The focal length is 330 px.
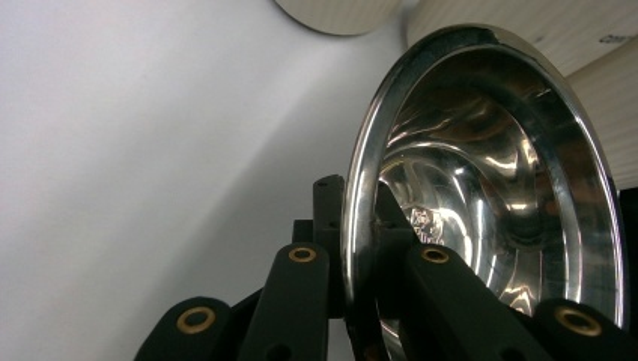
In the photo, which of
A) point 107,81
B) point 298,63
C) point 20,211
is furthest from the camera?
point 298,63

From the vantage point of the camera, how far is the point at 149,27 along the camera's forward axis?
0.161 meters

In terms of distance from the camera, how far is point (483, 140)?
0.452ft

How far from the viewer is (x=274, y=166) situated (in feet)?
0.522

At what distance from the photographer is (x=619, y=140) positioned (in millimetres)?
160

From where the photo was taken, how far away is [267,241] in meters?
0.149

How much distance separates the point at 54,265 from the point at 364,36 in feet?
0.616

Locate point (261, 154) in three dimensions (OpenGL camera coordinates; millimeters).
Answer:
(-28, 13, -159)

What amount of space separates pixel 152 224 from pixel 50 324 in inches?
1.94

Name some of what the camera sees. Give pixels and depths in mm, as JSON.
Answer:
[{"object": "bowl", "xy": [488, 196], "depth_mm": 144}]

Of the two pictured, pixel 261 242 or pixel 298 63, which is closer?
pixel 261 242

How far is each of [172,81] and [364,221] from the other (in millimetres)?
130

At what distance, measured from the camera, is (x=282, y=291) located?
0.060 m

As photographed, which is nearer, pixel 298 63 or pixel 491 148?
pixel 491 148

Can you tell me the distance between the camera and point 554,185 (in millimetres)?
134

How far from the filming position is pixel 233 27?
6.78 inches

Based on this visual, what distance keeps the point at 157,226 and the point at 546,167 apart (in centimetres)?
16.6

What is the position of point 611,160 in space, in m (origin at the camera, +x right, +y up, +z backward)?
(0.153, 0.011, -0.169)
